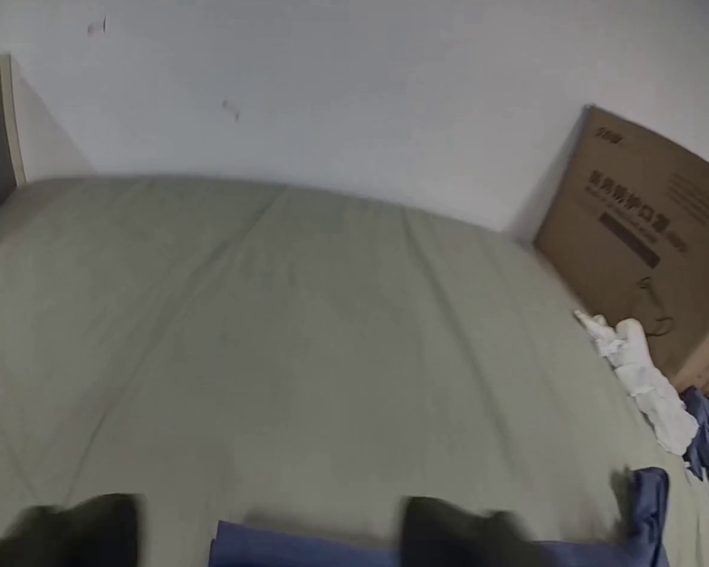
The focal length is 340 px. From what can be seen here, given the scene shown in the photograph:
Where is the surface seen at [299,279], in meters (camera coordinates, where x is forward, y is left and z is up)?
(0.452, 0.072, 0.005)

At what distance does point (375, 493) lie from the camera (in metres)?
0.23

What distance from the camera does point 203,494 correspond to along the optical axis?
18.9 centimetres

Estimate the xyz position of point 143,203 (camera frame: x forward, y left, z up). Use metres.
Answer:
(0.558, 0.390, 0.172)

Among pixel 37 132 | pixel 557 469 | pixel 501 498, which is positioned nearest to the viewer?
pixel 501 498

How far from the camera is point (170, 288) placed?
1.205 ft

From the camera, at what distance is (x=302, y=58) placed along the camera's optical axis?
26.20 inches

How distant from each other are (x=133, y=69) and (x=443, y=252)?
0.79 m

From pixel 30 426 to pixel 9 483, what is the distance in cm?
5.6

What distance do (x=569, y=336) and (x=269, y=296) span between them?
552mm

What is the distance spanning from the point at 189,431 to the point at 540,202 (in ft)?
3.60

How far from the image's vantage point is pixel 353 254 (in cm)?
55.8

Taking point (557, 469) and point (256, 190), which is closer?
point (557, 469)

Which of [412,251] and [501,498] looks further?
[412,251]

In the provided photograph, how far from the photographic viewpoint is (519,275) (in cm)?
73.4

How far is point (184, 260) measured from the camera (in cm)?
42.3

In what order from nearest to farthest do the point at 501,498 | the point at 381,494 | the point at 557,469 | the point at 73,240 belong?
the point at 381,494 < the point at 501,498 < the point at 557,469 < the point at 73,240

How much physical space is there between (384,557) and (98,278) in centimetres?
43.9

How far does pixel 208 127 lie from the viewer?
706 millimetres

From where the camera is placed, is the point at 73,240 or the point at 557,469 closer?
the point at 557,469

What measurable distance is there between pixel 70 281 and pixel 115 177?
47.6 cm

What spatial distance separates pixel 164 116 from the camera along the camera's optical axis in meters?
0.66

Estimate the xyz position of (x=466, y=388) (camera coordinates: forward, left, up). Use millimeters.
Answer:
(368, -132, -113)
